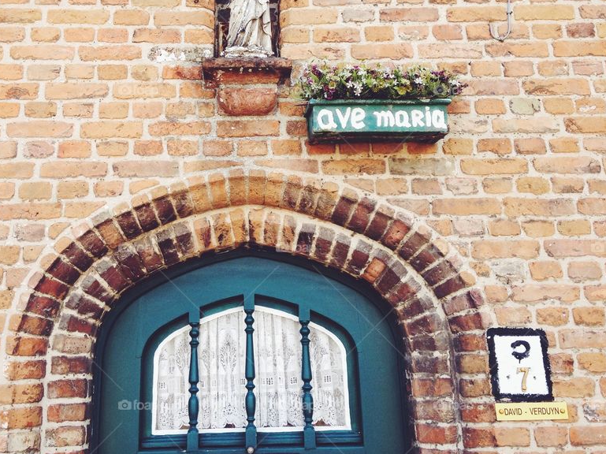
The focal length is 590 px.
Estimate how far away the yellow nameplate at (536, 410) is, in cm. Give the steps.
Endpoints: (495, 412), (567, 411)
Real size ≈ 32.3 cm
Size in pixels = √((567 − 495)² + (412 − 411)²) = 72 px
Distance from the camera = focal length × real size / size in pixels = 590 × 32.3 / 72 = 264.7 cm
